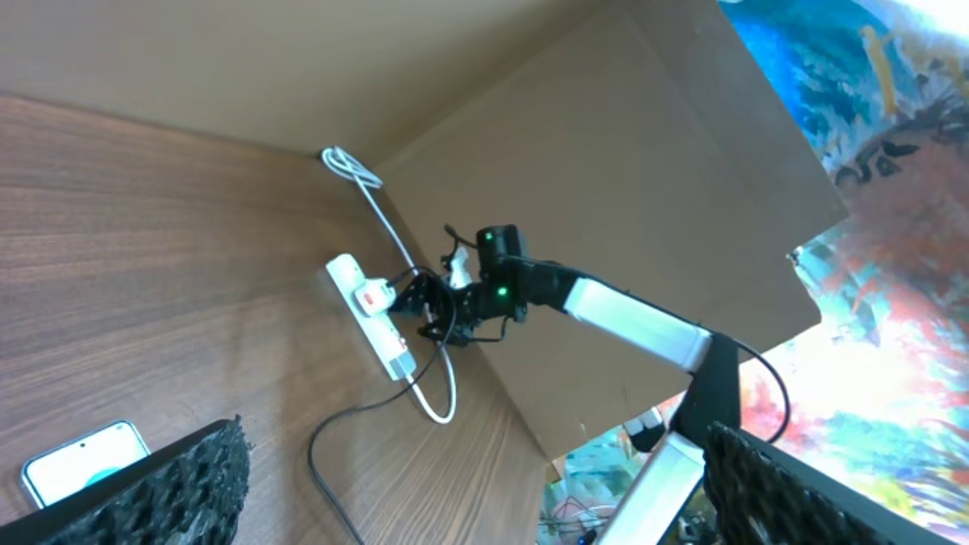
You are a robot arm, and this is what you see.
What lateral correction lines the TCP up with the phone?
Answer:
0.262 m to the left
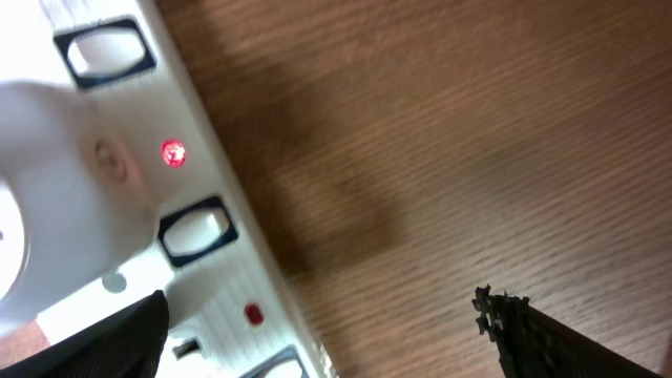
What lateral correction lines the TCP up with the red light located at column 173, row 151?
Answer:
0.045 m to the left
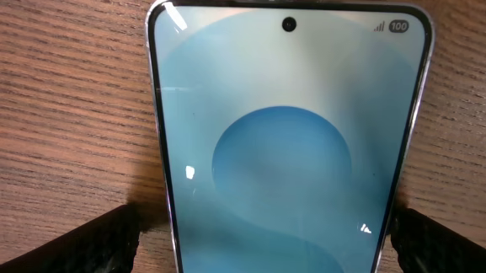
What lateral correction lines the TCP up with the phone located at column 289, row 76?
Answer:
0.006 m to the right
